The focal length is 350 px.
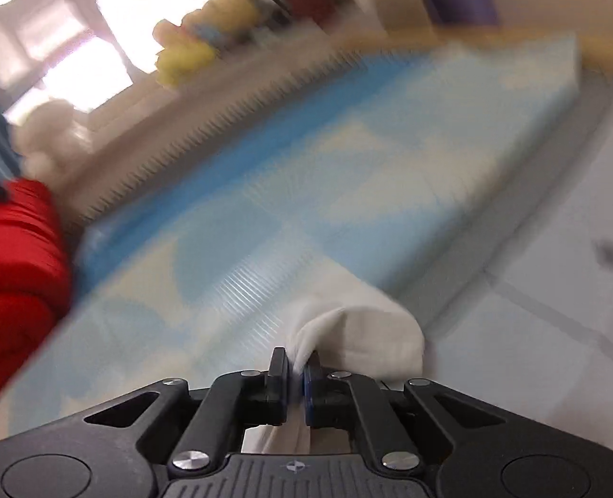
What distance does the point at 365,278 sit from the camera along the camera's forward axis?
0.26m

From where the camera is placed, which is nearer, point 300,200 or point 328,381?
point 328,381

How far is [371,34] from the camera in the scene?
35.16 inches

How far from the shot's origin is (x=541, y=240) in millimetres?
223

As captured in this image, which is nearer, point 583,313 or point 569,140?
point 583,313

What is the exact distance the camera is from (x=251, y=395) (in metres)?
0.09

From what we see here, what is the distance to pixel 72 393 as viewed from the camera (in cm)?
28.4

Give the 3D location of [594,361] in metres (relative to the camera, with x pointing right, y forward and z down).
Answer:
(0.160, 0.141, 0.058)

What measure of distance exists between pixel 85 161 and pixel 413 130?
2.335ft

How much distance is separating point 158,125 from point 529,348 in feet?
2.71

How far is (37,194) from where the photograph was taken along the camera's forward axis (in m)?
0.51

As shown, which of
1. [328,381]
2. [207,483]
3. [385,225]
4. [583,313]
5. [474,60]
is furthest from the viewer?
[474,60]

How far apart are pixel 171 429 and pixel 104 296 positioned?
0.40 metres

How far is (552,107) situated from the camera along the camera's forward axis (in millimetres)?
345

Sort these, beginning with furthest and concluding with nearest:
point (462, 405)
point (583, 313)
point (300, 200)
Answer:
point (300, 200)
point (583, 313)
point (462, 405)

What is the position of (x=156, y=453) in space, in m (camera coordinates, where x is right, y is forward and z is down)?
(-0.032, 0.061, 0.042)

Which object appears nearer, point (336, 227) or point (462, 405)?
point (462, 405)

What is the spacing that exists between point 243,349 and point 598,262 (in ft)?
0.87

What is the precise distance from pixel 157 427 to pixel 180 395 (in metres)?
0.01

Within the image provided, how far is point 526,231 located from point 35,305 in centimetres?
52.9

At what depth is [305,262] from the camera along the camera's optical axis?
29.7 cm

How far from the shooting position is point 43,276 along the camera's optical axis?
0.36 metres

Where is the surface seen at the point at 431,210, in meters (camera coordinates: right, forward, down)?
(0.106, 0.288, -0.034)
